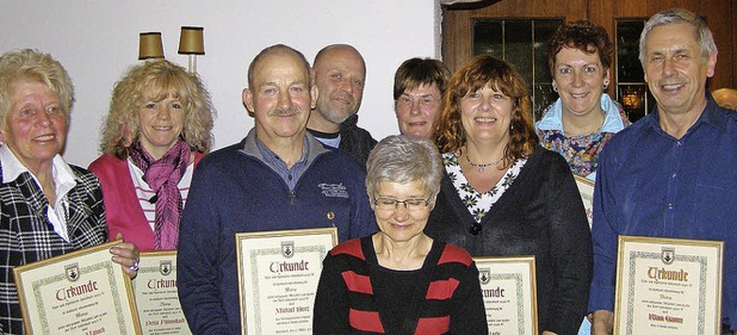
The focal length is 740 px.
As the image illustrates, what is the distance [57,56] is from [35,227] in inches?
143

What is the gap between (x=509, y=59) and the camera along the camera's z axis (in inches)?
251

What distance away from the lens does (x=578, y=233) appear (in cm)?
298

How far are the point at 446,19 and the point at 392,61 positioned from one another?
2.30ft

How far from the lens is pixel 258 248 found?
2.87 metres

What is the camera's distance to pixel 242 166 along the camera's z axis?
299 centimetres

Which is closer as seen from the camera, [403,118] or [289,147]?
[289,147]

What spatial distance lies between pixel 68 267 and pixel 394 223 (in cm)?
137

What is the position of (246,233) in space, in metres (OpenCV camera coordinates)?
(-0.48, 0.26, 2.88)

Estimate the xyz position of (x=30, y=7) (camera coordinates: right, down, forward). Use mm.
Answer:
(-2835, -1340, 6152)

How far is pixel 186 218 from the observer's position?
115 inches

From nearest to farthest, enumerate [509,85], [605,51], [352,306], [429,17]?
[352,306] < [509,85] < [605,51] < [429,17]

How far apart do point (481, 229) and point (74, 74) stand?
14.5 feet

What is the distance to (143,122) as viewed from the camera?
381 centimetres

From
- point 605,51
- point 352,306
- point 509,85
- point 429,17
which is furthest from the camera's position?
point 429,17

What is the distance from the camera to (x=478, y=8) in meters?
6.37

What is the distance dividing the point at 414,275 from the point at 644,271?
955 mm

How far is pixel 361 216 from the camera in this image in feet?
10.1

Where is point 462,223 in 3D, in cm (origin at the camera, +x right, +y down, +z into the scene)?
(39, 23, 306)

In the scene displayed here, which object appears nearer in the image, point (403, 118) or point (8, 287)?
point (8, 287)

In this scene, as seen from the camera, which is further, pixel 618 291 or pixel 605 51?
pixel 605 51

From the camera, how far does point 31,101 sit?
3098 millimetres

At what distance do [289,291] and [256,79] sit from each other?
2.87 ft
